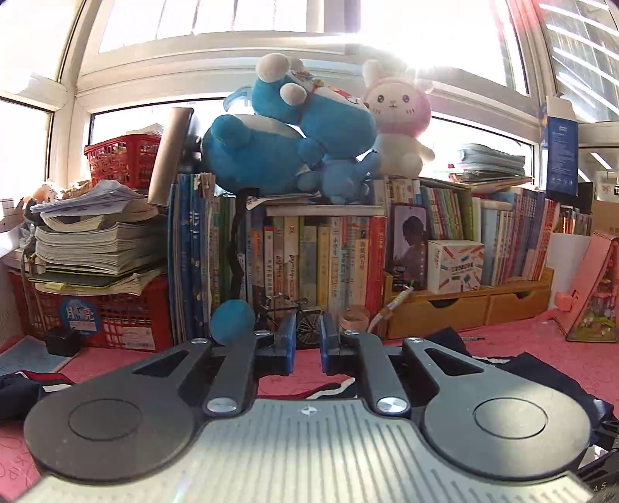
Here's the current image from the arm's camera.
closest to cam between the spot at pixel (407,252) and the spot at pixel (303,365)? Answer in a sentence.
Comparing the spot at pixel (407,252) and the spot at pixel (303,365), the smaller distance from the camera belongs to the spot at pixel (303,365).
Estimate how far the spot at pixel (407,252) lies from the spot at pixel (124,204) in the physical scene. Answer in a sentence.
Going straight from the spot at pixel (124,204) to the spot at pixel (407,252) covers 49.3 cm.
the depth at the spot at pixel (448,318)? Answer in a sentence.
The distance from the camera to the spot at pixel (448,318) is 51.2 cm.
